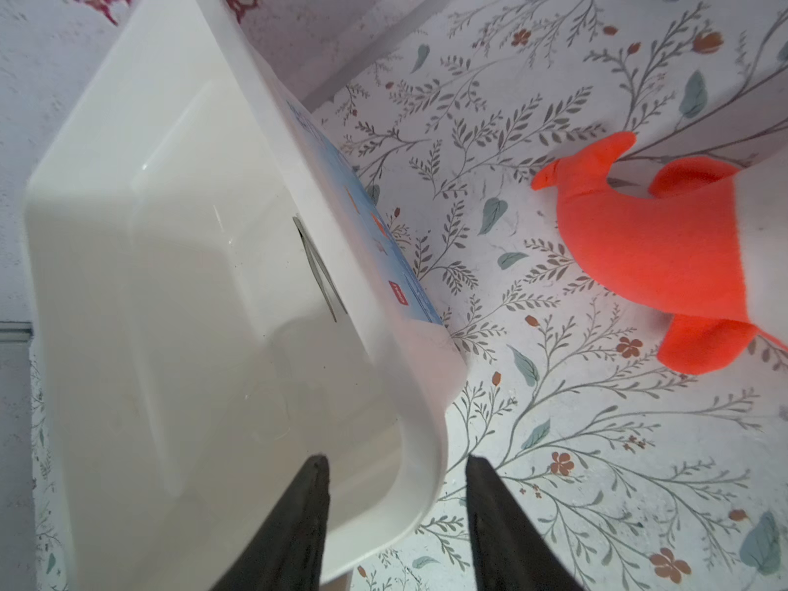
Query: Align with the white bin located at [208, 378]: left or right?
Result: left
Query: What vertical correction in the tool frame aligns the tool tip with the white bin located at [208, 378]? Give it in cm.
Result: down by 11.5cm
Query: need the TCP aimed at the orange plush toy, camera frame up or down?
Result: up
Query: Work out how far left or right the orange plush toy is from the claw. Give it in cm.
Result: right by 16.1cm
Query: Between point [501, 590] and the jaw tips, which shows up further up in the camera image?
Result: the jaw tips
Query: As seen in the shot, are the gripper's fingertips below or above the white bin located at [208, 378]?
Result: below
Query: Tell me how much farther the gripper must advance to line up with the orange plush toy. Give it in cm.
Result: 7.4cm
